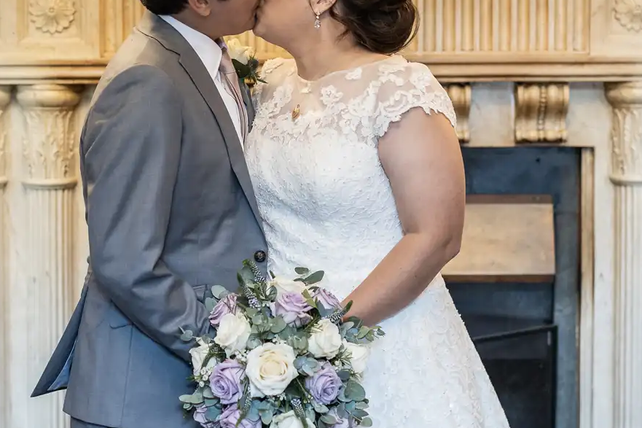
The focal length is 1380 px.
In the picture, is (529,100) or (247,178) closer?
(247,178)

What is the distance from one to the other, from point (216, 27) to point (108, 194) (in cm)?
42

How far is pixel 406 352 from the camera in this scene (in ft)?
8.59

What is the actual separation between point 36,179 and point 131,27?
1.50 feet

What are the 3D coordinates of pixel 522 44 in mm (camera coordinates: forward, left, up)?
(3470, -509, 429)

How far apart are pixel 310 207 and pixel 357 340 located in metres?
0.33

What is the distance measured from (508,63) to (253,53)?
658 mm

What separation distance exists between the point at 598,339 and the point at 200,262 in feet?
4.65

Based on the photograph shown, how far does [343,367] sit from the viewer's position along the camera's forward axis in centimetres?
239

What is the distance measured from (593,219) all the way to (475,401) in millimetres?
1093

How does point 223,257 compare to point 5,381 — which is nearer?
point 223,257

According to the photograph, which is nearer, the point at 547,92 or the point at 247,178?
the point at 247,178

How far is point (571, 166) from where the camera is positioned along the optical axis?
12.1 feet

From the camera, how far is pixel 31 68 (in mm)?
3459

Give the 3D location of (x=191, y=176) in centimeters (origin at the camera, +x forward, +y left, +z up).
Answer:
(258, 24, 7)

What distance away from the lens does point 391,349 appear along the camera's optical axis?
103 inches

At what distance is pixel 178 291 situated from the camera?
8.28 feet

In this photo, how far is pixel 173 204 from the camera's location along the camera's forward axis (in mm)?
2575

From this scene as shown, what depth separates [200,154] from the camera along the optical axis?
2.59 m

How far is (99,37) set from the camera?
3469 millimetres

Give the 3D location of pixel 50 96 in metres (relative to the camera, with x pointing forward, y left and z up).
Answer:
(3.48, 0.68, 0.30)
